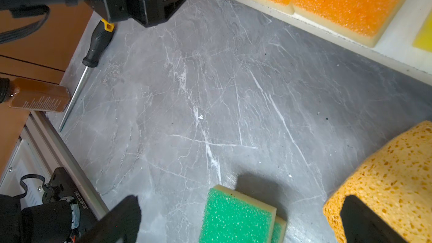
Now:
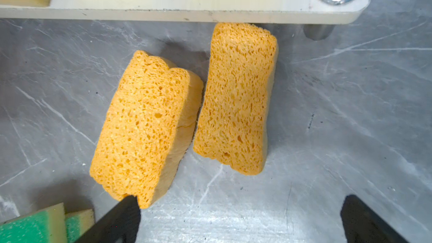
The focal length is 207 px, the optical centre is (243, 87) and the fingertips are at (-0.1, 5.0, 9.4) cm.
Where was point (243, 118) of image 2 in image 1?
out of view
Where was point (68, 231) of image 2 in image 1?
[273, 236]
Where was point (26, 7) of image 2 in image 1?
[344, 37]
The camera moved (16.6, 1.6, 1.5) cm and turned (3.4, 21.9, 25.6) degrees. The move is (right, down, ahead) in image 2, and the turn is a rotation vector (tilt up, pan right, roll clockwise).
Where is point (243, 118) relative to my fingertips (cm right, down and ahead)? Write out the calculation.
Same point in image 1: out of view, so can't triangulate
Depth ≈ 16.4 cm
Right of the camera ≈ 0.0 cm
Down from the camera ≈ 2.3 cm
From the fingertips = (right, down, depth) − fingertips = (0.0, 2.3, 16.4) − (-0.1, 5.0, 9.4) = (0.1, -2.7, 7.0) cm
Would closing now pinch that exact spot? no
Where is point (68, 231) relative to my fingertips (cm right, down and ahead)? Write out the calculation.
Same point in image 1: (273, 236)
Lens distortion: small
Without the rotation = (273, 236) rotated by (-3.4, -21.9, -25.6) degrees = (260, 238)
Shift in x = 260 − 68 = 192 px
Pixels from centre = 260 − 243 = 17 px
Depth = (focal length × move right − pixels from centre × move ahead) ÷ shift = (207 × 16.6 − 17 × 1.5) ÷ 192 = (3436.2 − 25.5) ÷ 192 = 3410.7 ÷ 192 = 17.8 cm
Right of the camera ≈ -15.1 cm
Down from the camera ≈ 11.7 cm
From the fingertips = (right, down, depth) − fingertips = (-15.1, 11.7, 17.8) − (-0.1, 5.0, 9.4) = (-15.0, 6.7, 8.4) cm
Would closing now pinch that exact spot? no
